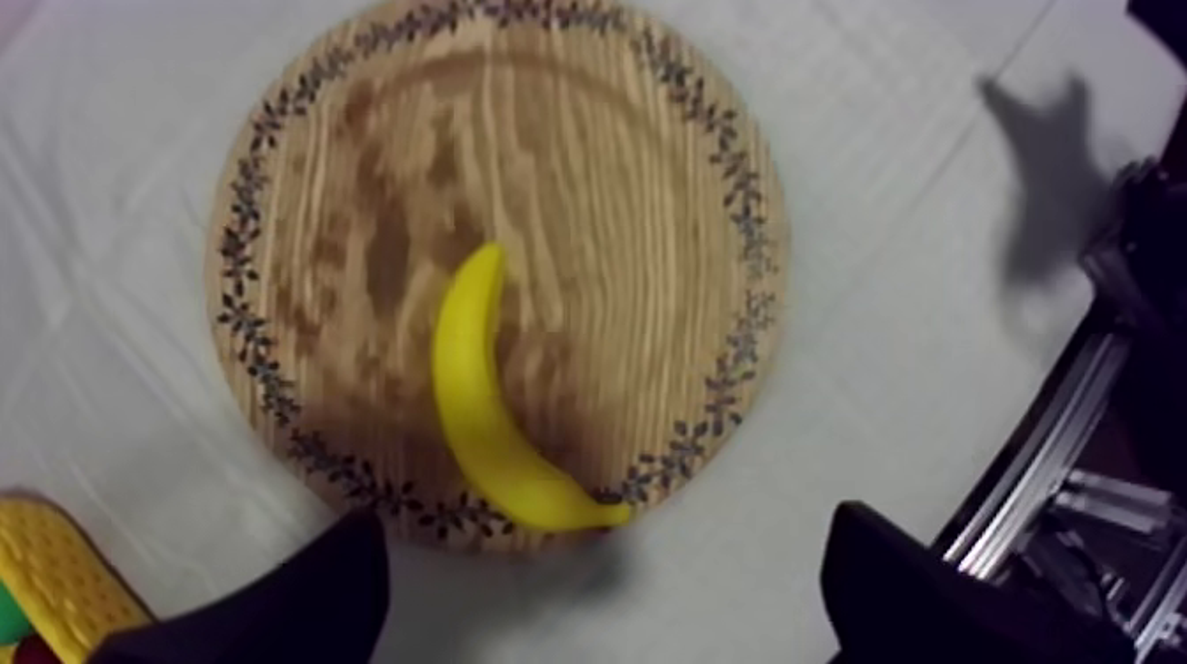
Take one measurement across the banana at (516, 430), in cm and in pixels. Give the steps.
Actual size ~ 13.9 cm
Endpoints: (445, 289), (568, 532)
Size in pixels = sqrt((568 - 445)**2 + (532 - 289)**2) = 272 px
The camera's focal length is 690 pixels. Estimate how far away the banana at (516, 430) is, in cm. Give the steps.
Depth = focal length * actual size / size in pixels = 690 * 13.9 / 272 = 35.3 cm
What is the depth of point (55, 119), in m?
0.348
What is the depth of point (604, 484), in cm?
35.0
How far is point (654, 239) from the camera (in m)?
0.359
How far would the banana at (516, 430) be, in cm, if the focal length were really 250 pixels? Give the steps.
Depth = focal length * actual size / size in pixels = 250 * 13.9 / 272 = 12.8 cm
